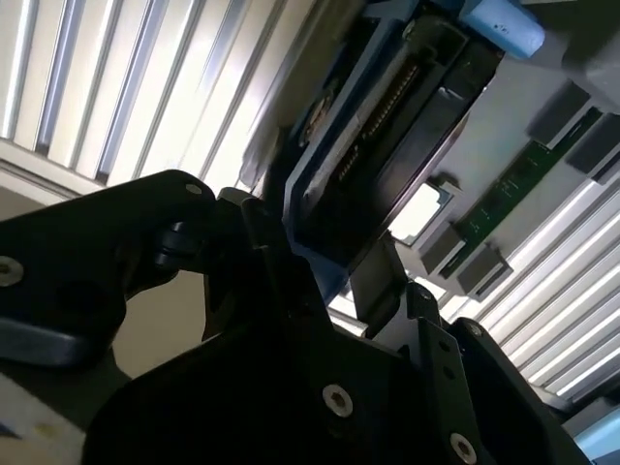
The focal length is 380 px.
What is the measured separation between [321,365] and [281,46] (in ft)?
0.68

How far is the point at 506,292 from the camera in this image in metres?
0.32

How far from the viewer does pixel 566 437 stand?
3.33 inches

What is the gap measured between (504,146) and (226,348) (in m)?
0.24

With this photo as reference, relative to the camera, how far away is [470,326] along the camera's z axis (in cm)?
11.3

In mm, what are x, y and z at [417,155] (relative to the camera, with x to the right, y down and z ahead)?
(28, -21, 99)

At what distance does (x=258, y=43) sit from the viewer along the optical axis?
8.79 inches

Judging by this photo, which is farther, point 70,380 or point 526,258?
point 526,258

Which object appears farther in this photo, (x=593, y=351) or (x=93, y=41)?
(x=593, y=351)

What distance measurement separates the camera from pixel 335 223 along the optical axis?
0.11m

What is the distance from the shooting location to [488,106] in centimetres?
23.5

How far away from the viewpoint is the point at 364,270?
13.8 cm

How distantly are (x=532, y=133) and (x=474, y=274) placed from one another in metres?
0.10

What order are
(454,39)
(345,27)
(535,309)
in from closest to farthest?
(454,39), (345,27), (535,309)

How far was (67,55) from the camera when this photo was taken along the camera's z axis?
227 mm

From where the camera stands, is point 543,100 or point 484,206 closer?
point 543,100

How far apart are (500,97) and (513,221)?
9.2 cm

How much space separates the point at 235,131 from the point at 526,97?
183 mm

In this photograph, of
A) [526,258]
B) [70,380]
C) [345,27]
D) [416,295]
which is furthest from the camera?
[526,258]

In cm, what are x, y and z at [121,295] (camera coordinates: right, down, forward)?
(-3.2, 1.0, 6.5)

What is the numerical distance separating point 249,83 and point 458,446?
0.22 metres

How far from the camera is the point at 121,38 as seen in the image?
0.22m

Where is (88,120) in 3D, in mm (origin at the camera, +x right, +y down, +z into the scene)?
(-144, -75, 246)
